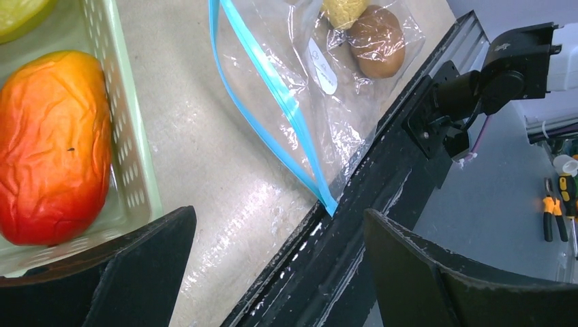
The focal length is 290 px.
[request] If this photo were printed on thin paper and held up to a light, would the orange-red fruit near <54, 116> look to the left or right of the teal zip strip when seen from the back?
[reply] right
[request] To switch this shot from landscape to portrait, suppose you rotate it a quarter turn to the right, clockwise. Would the teal zip strip then sit below or above the orange-red fruit near <54, 116>?
[reply] below
